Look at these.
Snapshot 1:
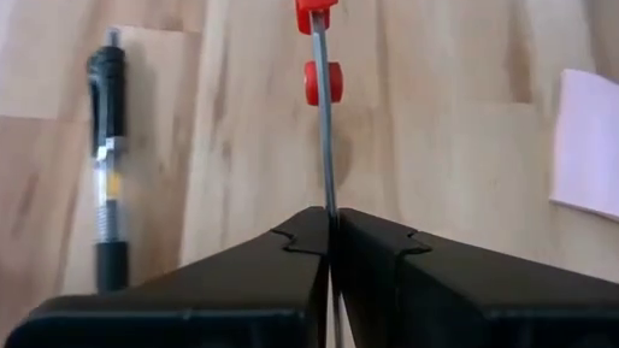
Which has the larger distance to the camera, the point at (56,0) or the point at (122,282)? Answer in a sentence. That's the point at (56,0).
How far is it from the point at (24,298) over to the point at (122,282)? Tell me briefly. Around 0.04 m, point to point.
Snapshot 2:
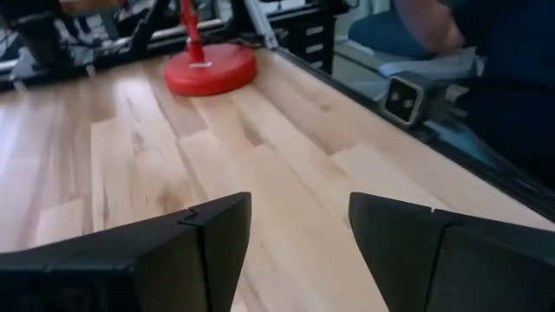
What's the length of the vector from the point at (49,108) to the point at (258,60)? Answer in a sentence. It comes to 0.34 m.
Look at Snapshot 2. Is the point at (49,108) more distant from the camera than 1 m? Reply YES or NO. NO
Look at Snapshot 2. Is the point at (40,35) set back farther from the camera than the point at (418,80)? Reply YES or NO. YES
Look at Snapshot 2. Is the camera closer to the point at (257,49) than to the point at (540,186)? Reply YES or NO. NO
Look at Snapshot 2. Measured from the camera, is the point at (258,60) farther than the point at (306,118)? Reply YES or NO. YES
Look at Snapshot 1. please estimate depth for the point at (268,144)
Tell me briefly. About 0.19 m.
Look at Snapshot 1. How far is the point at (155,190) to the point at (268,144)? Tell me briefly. Around 0.05 m, point to point.
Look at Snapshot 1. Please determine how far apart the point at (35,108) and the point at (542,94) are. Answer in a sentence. It comes to 0.26 m.
